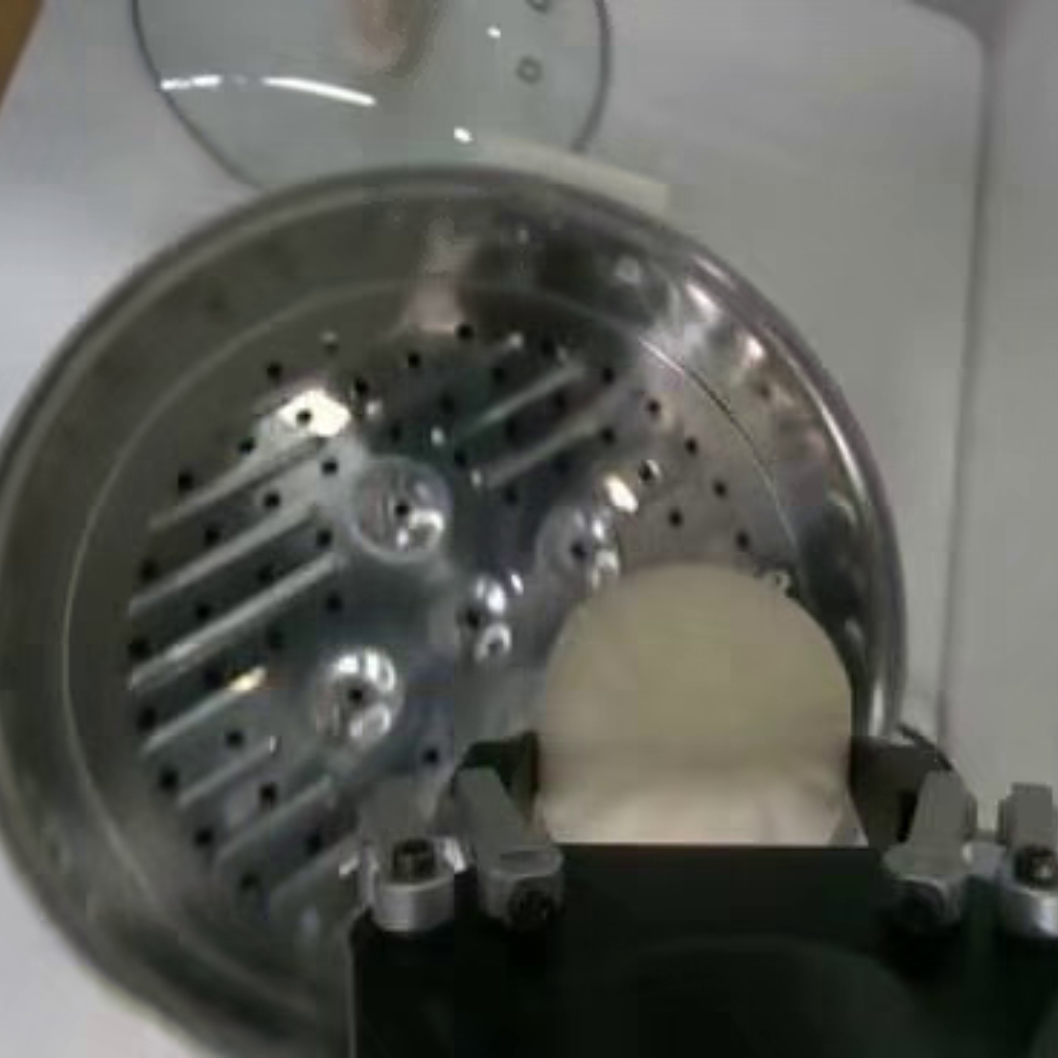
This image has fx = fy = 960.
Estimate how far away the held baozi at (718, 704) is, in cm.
23.8
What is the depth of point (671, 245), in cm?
35.4
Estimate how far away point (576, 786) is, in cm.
22.9
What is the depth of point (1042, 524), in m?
0.533
